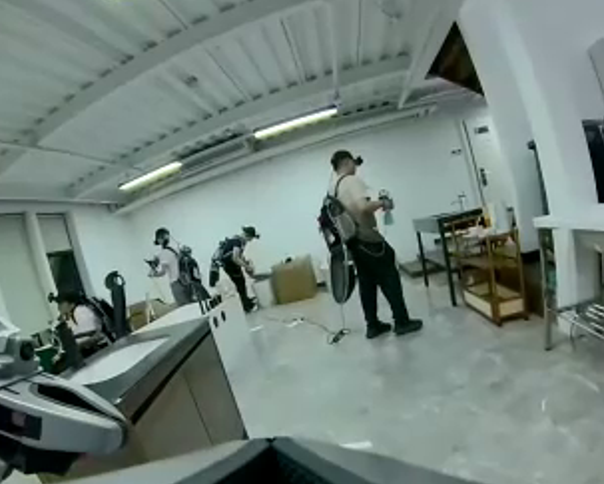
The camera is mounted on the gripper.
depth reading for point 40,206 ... 3.57 metres
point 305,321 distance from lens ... 3.25 metres
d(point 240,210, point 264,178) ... 0.61 metres
